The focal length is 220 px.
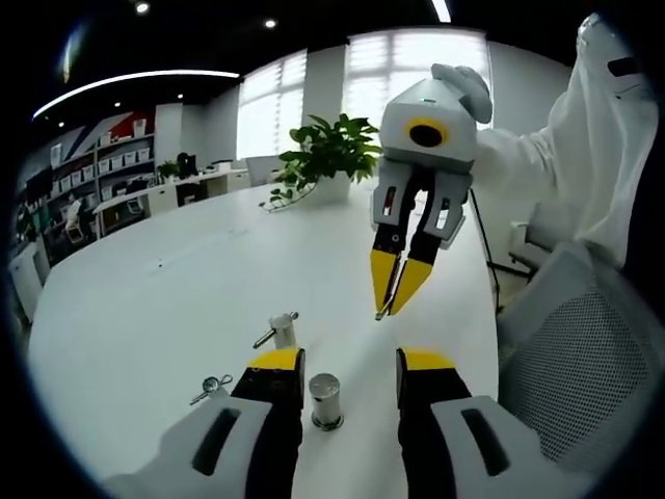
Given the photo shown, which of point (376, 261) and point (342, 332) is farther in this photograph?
point (342, 332)

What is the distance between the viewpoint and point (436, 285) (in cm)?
34.8

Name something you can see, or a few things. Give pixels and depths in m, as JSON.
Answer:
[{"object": "bare metal pin", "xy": [325, 399], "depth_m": 0.114}, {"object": "loose cotter pin", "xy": [211, 387], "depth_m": 0.104}]

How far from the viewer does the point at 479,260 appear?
443mm

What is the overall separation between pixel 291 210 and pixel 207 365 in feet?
1.99

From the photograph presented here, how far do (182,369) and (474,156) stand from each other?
0.34m

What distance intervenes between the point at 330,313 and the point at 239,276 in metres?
0.18

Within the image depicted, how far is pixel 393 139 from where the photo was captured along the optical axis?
145 mm

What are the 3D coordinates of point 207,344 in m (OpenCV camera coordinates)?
(-0.163, 0.106, 0.203)

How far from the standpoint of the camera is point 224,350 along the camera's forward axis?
20.1cm

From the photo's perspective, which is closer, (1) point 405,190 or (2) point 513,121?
(1) point 405,190

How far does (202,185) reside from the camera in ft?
10.09

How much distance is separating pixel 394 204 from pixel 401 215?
0.01m

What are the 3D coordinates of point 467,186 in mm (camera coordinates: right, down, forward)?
(98, -55, 154)

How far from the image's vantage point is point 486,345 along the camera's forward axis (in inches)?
8.69

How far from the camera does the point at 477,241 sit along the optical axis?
556 mm

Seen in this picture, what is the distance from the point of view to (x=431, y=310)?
11.39 inches

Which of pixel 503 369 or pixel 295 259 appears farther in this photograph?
pixel 295 259
